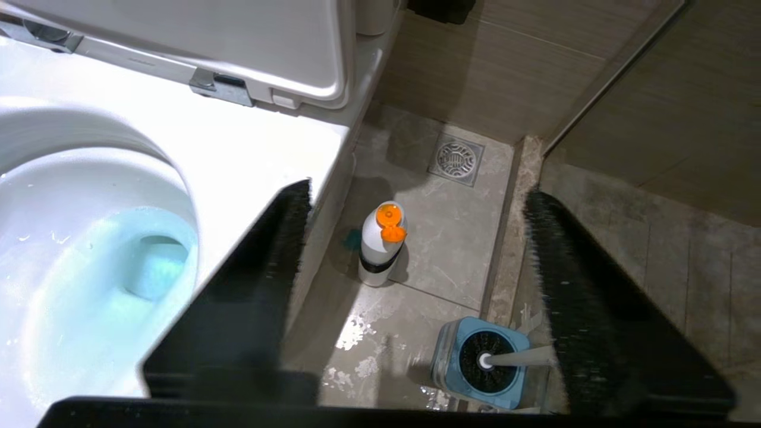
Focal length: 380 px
[request] The floor drain width?
(1) 3.9 in
(2) 7.0 in
(3) 12.5 in
[reply] 1
[request] What depth would a depth sensor at the camera report for the raised stone threshold?
(1) 15.9 in
(2) 27.6 in
[reply] 2
[request] Report the depth value at the open orange cap.
(1) 33.5 in
(2) 18.7 in
[reply] 2
